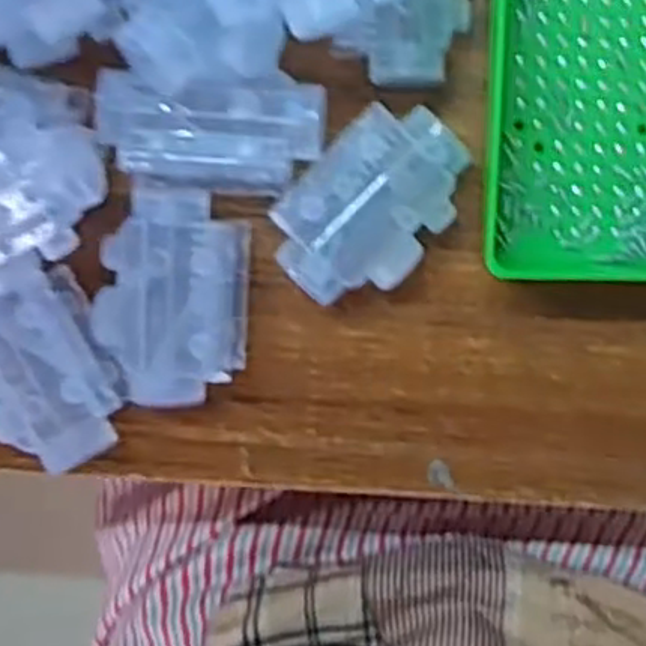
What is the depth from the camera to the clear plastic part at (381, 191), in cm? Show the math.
Edge pixels: (449, 127), (298, 286)
Actual span across the line of sight ≈ 7.3 cm
Span in pixels = √((449 - 298)² + (286 - 127)²) = 219 px
Focal length ≈ 970 px
Depth = focal length · actual span / span in pixels = 970 · 7.3 / 219 = 32.3 cm
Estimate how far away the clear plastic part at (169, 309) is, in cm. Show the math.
Edge pixels: (169, 187), (169, 407)
Actual span across the line of sight ≈ 7.3 cm
Span in pixels = 407 - 187 = 220 px
Depth = focal length · actual span / span in pixels = 970 · 7.3 / 220 = 32.2 cm
